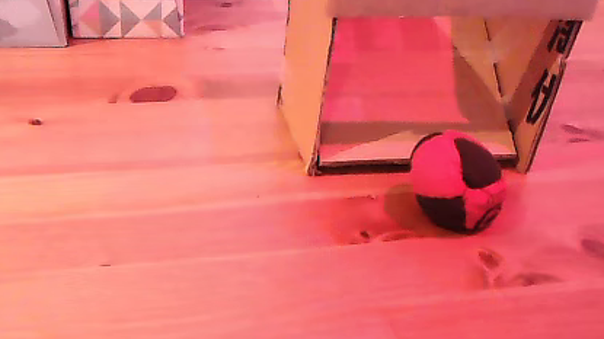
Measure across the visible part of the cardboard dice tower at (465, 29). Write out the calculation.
True size ≈ 18.0 cm
Opposite edges: (287, 29), (578, 29)
Apparent size = 578 - 287 = 291 px
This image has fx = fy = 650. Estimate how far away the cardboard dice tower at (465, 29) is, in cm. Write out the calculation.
Distance = focal length · true size / apparent size = 650 · 18.0 / 291 = 40.2 cm
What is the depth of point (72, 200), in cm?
39.7
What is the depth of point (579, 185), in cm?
43.7
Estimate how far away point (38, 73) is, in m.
0.534
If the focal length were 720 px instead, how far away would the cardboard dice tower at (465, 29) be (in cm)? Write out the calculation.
Distance = focal length · true size / apparent size = 720 · 18.0 / 291 = 44.5 cm
